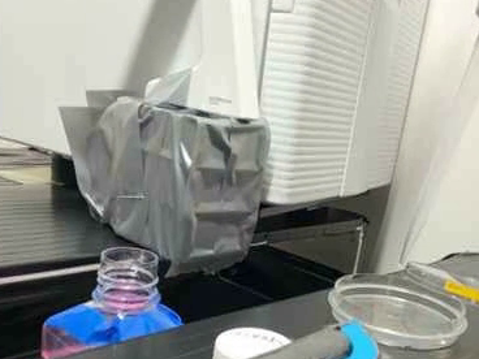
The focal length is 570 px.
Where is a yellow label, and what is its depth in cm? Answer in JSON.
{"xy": [460, 289], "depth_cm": 44.7}
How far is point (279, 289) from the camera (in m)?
0.83
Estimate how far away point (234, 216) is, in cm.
48.1
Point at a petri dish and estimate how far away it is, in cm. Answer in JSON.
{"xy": [402, 315], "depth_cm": 39.8}
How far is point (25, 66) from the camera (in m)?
0.62
